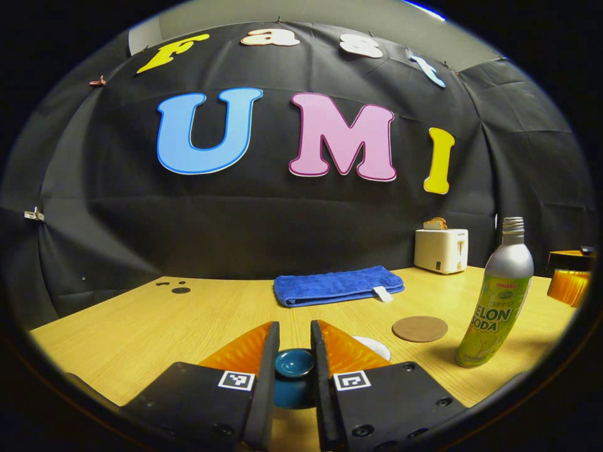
The spot at pixel column 242, row 321 lies at roughly 32.8 cm from the camera.
The estimated depth of the spot at pixel column 276, row 94 from the camera is 48.5 cm.
Between the spot at pixel column 287, row 111 and the lid seen at column 294, row 363, the one more in the foreground is the lid seen at column 294, row 363.
Measured point to point, the spot at pixel column 287, row 111 and the lid seen at column 294, row 363 are 63.2 cm apart.
The spot at pixel column 289, row 151 appears at a camera distance of 53.7 cm.
From the lens, the spot at pixel column 208, row 233 is about 54.8 cm away.
